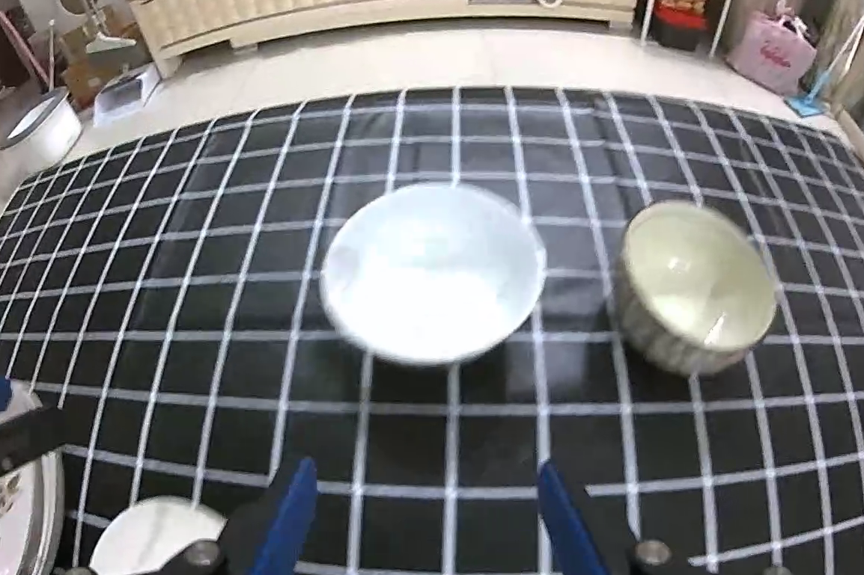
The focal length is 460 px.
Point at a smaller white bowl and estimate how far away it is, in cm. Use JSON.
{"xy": [430, 277], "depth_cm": 28.1}
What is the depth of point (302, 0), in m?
1.140
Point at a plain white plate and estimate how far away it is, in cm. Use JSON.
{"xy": [152, 530], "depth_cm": 20.1}
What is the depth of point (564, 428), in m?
0.249
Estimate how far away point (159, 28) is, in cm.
111.5
